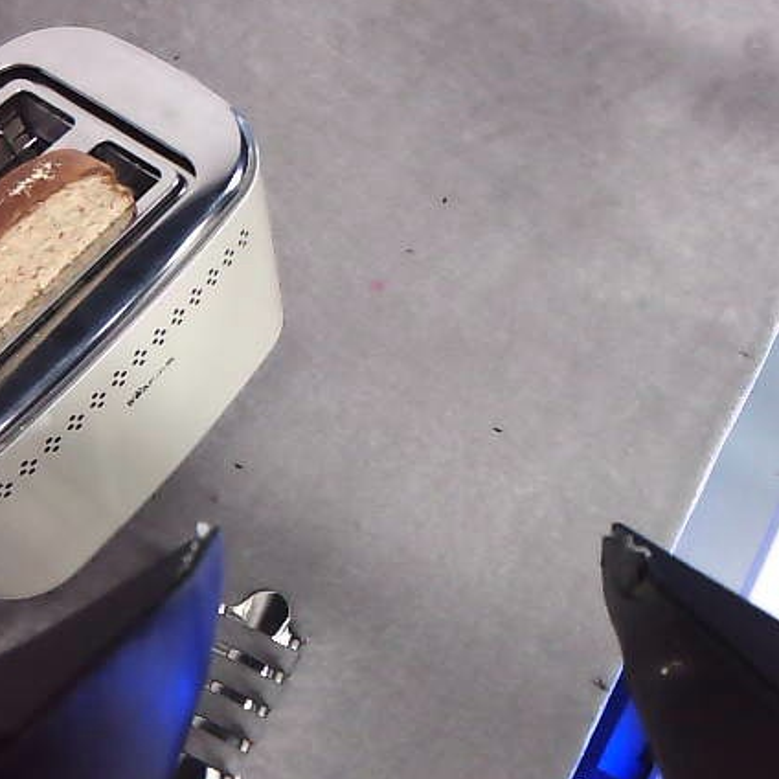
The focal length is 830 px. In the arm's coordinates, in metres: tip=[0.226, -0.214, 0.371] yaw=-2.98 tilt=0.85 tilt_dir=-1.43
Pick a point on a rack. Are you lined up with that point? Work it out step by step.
Rack: at (237, 689)
Where the gripper would land if lowered vertically: (404, 757)
Gap right in the picture ~ -0.093 m
Gap up in the picture ~ 0.035 m
Picture right, in the arm's axes = (cos(yaw), sin(yaw)) = (cos(-2.98), sin(-2.98)) = (-0.987, -0.161)
Picture up, in the arm's axes = (-sin(yaw), cos(yaw)) = (0.161, -0.987)
Move = gap right * picture right + gap up * picture up = -0.093 * (-0.987, -0.161) + 0.035 * (0.161, -0.987) = (0.097, -0.020) m
Goal = tip + move = (0.226, -0.214) + (0.097, -0.020) = (0.323, -0.234) m
Length of the move = sqrt(0.097**2 + (-0.020)**2) = 0.099 m
Lined up (within 0.02 m)? 0.099 >= 0.02, so no
